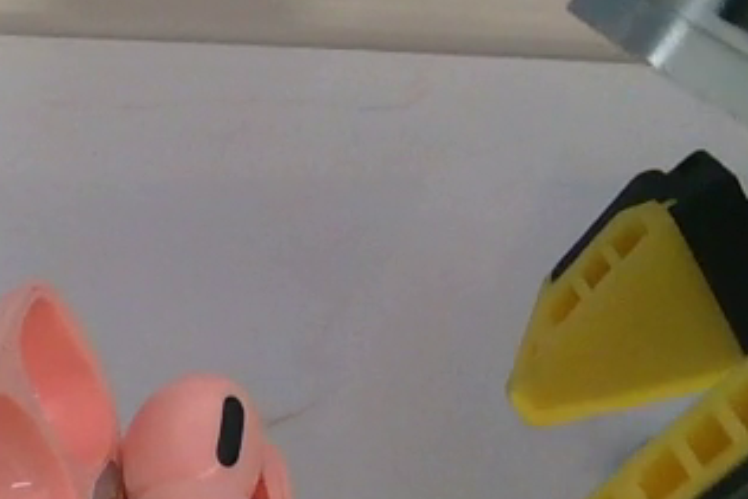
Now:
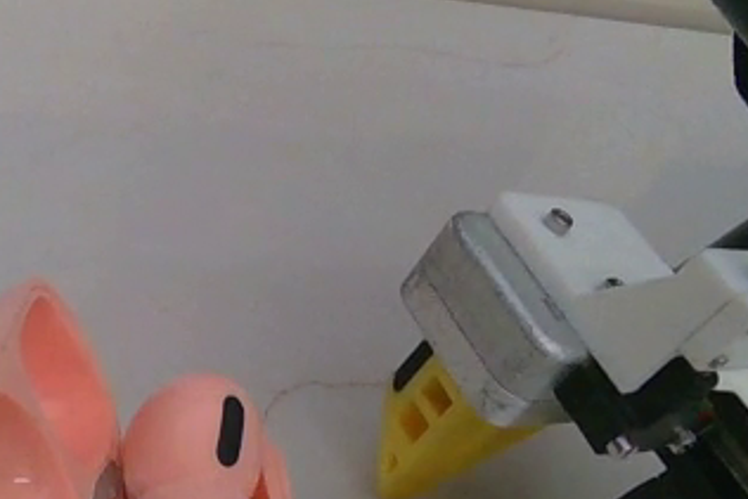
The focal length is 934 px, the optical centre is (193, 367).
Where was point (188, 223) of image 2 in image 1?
[59, 296]
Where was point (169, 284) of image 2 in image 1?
hidden
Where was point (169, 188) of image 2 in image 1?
[39, 262]
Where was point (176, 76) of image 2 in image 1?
[43, 149]
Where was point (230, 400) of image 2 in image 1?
on the gripper
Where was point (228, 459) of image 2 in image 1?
on the gripper
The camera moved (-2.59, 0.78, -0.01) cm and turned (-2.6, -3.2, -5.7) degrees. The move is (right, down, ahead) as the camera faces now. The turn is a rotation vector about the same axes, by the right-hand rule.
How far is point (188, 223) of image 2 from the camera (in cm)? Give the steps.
Match in image 1: (59, 296)
Lens distortion: small
With the camera's turn undone = (59, 296) rotated by (2.6, 3.2, 5.7) degrees = (121, 243)
Parallax in x = 121 - 188 = -67 px
Pixels from centre = 121 - 193 = -72 px
Depth = (focal length × move right - pixels from centre × move ahead) / parallax = (934 × (-2.59) - (-72) × (-0.01)) / (-67) = (-2419.06 - 0.72) / (-67) = -2419.78 / (-67) = 36.1 cm
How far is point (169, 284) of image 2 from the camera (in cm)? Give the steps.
Match in image 1: hidden, so can't triangulate
Depth ≈ 33.9 cm
